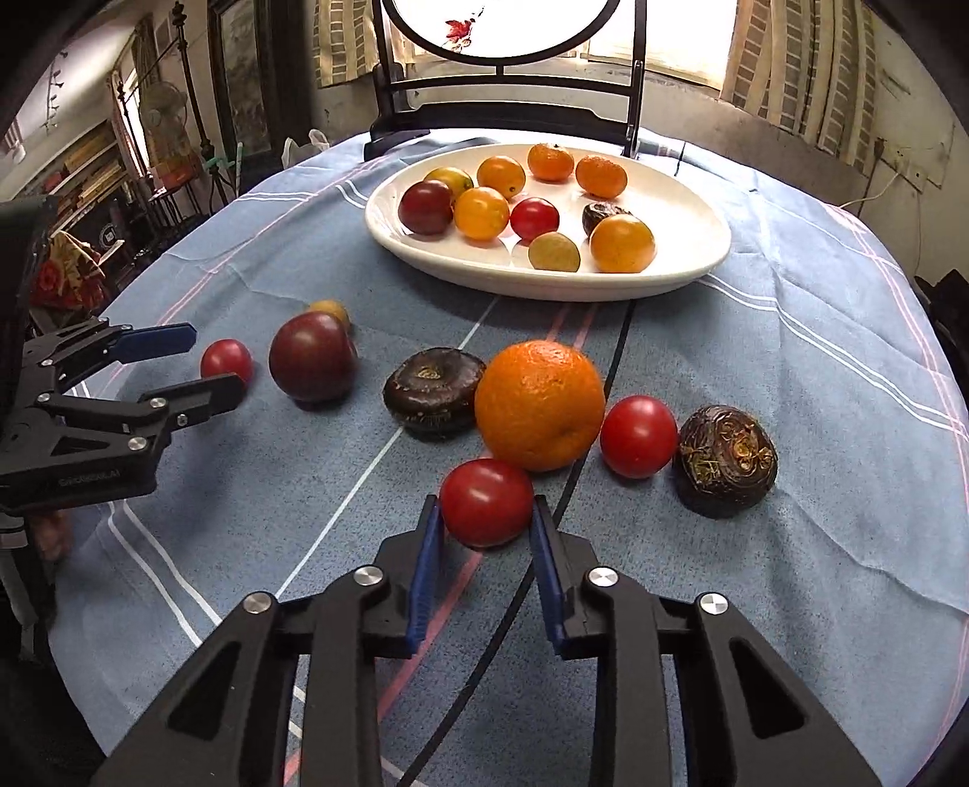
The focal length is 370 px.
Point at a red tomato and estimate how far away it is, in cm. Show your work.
Position in the image: (486, 496)
Edge pixels: (439, 503), (532, 503)
Size in the image = 532 − 439 = 93 px
Real size ≈ 2.9 cm
Depth = focal length × real size / size in the image = 370 × 2.9 / 93 = 11.5 cm
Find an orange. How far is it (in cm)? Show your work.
Position in the image: (539, 402)
Edge pixels: (478, 384), (600, 426)
Size in the image = √((600 − 478)² + (426 − 384)²) = 129 px
Real size ≈ 4.3 cm
Depth = focal length × real size / size in the image = 370 × 4.3 / 129 = 12.3 cm
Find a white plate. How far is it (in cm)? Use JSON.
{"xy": [691, 233], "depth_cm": 21.8}
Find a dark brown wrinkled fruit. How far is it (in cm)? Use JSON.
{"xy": [725, 460], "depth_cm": 11.1}
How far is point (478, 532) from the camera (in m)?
0.110
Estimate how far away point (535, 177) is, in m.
0.294
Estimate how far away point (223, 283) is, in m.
0.214
